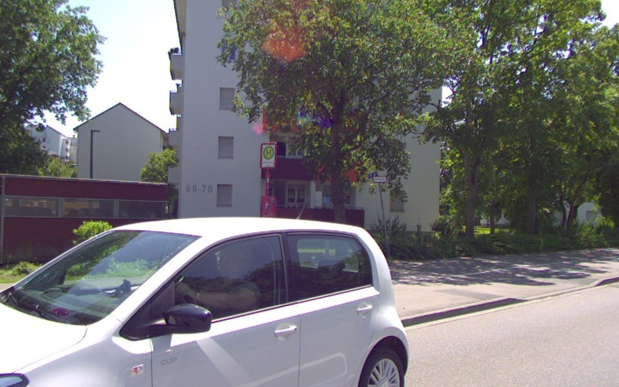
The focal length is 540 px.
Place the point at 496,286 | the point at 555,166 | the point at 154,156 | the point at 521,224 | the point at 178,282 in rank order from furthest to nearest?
the point at 154,156, the point at 521,224, the point at 555,166, the point at 496,286, the point at 178,282

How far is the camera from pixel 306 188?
105 feet

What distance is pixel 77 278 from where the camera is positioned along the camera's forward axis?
361 cm

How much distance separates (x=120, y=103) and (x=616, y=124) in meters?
56.0

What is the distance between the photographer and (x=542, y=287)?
13.2 meters

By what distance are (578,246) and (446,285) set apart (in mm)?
19465

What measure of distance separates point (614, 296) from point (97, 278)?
11.9 metres

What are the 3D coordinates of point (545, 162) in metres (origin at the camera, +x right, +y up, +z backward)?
(9.89, 1.25, -25.03)

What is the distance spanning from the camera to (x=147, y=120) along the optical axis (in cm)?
6848

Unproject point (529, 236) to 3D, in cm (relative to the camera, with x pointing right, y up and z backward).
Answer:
(946, -186, -2533)

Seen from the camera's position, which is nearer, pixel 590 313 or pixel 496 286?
pixel 590 313

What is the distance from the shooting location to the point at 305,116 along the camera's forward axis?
2102cm

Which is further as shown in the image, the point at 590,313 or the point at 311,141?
the point at 311,141

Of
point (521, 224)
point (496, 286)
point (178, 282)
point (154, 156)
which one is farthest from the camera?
point (154, 156)

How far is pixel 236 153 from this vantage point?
30.5 meters

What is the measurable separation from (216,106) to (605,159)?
931 inches

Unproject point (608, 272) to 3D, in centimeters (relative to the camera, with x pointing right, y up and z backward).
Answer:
(831, -218, -1670)

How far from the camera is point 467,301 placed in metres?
9.90

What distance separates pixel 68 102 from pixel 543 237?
3921 centimetres

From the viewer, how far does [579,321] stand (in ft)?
29.4

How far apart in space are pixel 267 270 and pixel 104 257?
118cm

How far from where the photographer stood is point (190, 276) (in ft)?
14.3

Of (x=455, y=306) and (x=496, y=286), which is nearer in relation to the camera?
(x=455, y=306)
